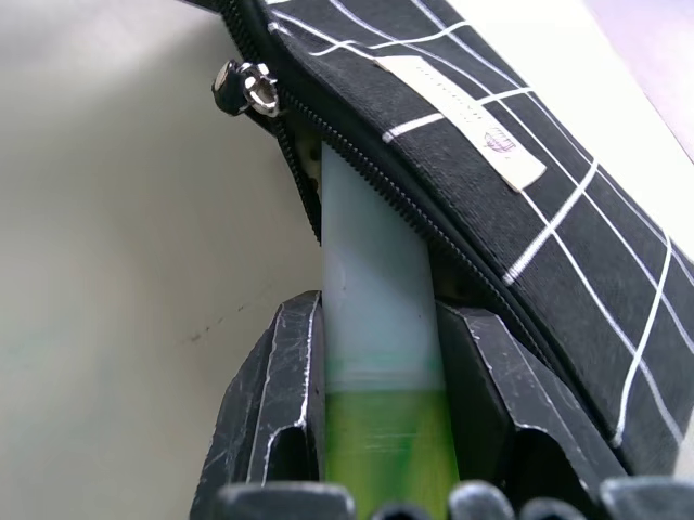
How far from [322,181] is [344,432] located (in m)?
0.056

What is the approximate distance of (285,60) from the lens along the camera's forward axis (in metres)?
0.094

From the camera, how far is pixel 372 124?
0.289 ft

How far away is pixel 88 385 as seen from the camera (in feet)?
0.383

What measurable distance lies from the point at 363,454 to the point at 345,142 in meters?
0.063

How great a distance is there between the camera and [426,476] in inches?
3.04

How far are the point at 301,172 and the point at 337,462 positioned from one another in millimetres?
67

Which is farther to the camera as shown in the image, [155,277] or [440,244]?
[155,277]

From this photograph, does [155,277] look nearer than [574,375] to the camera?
No

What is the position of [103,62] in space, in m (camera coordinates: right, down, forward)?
(-0.084, -0.070, 0.149)

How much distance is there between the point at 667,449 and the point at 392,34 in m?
0.137

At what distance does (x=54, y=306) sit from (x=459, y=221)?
0.114m

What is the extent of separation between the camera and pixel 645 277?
137 millimetres

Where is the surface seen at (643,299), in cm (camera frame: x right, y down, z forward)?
(9.2, 1.2, 12.9)

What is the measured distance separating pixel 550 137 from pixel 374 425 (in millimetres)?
115

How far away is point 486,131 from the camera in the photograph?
4.52 inches

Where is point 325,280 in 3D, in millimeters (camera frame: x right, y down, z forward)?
(-4, 5, 95)

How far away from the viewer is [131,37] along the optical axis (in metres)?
0.154

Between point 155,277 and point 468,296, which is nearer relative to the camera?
point 468,296

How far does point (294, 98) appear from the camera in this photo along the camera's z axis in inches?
3.73

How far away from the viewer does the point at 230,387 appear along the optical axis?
65 millimetres
